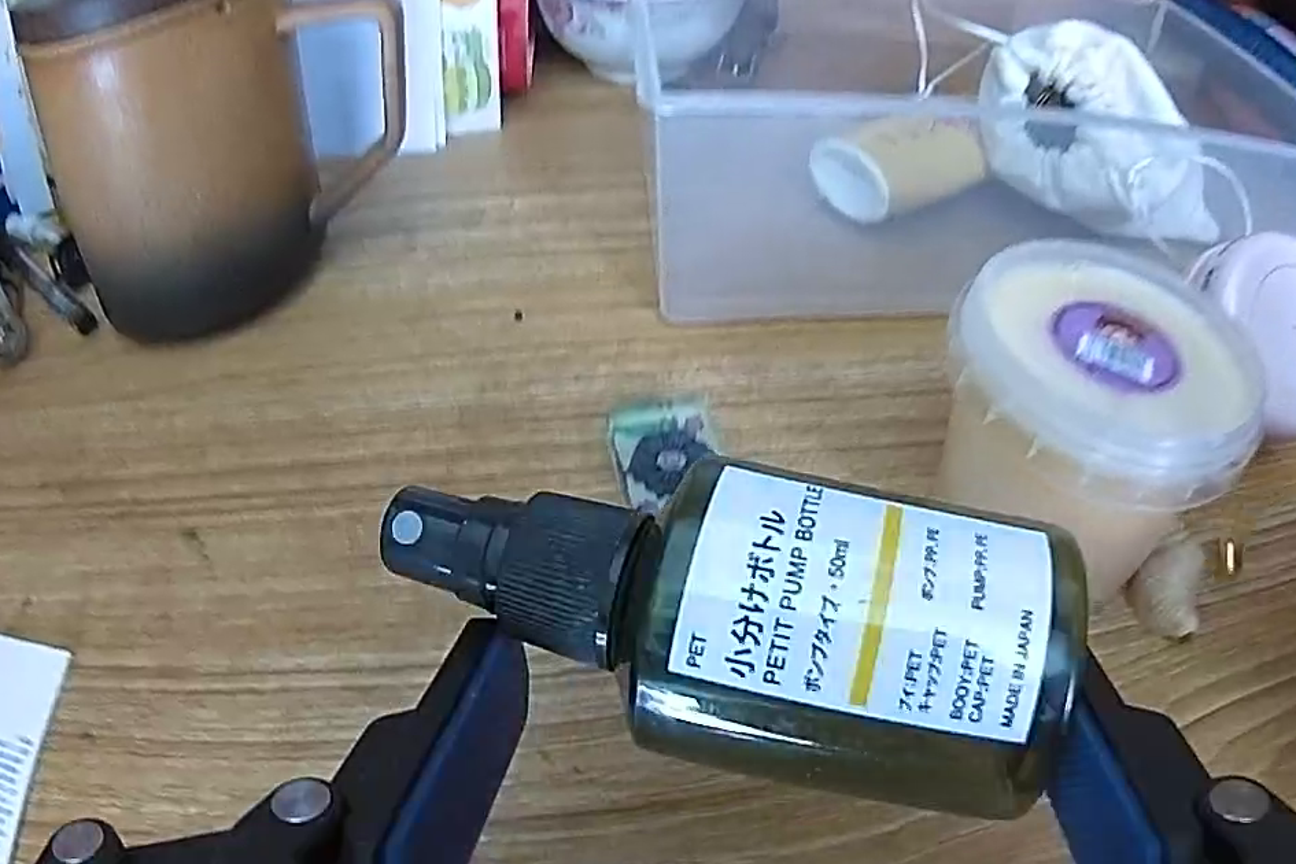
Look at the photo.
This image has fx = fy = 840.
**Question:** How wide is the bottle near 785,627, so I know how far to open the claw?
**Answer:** 3.7 centimeters

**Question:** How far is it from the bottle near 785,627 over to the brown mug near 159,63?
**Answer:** 20.4 centimeters

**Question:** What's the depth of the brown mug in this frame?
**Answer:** 15.7 centimeters

